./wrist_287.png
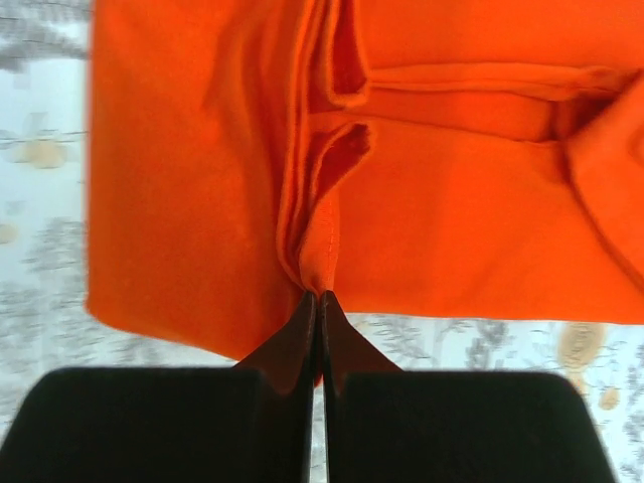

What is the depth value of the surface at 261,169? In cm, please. 17.0
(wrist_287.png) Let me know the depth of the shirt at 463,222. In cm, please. 22.2
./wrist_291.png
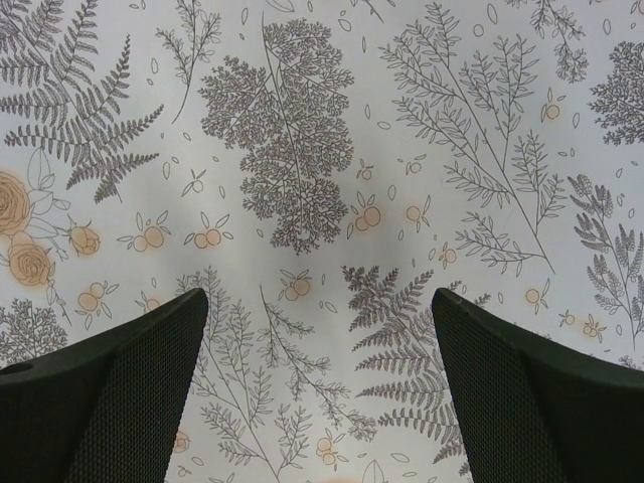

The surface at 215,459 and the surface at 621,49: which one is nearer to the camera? surface at 621,49
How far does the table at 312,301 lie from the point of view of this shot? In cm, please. 24.2
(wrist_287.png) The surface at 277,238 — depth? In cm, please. 16.3
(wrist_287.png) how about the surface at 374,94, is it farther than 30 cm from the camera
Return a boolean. false
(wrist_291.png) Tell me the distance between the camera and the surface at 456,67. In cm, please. 22.1
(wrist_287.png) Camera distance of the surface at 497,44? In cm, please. 20.4
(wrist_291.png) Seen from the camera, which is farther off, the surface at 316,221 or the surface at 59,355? surface at 316,221
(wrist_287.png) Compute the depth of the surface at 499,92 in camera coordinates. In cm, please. 21.3
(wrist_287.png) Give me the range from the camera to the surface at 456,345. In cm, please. 24.5
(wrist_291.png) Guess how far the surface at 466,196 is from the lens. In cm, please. 23.0
